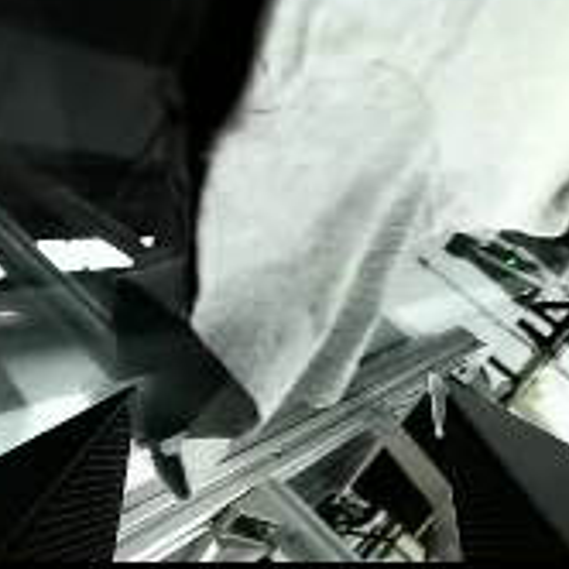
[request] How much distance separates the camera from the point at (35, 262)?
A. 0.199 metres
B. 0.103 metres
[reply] A. 0.199 metres
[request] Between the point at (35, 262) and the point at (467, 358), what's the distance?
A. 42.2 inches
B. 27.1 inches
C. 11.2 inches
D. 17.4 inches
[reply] B. 27.1 inches
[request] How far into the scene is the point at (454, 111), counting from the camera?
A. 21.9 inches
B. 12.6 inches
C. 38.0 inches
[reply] B. 12.6 inches
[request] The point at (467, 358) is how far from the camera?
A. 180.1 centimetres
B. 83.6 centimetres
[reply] B. 83.6 centimetres
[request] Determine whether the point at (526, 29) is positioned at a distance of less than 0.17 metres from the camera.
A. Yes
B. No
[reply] B. No
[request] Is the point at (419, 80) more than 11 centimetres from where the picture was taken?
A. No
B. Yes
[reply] B. Yes
